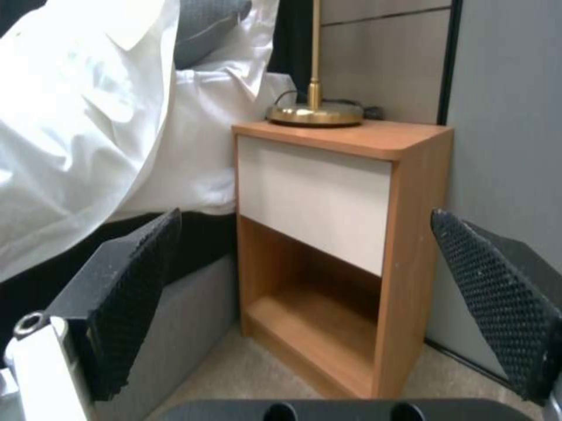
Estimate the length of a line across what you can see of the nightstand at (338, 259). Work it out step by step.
Real size ≈ 46.8 cm
Opposite edges: (239, 259), (435, 259)
Size in the image = 435 − 239 = 196 px
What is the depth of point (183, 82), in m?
0.566
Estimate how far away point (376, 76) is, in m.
0.714
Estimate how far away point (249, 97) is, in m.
0.664
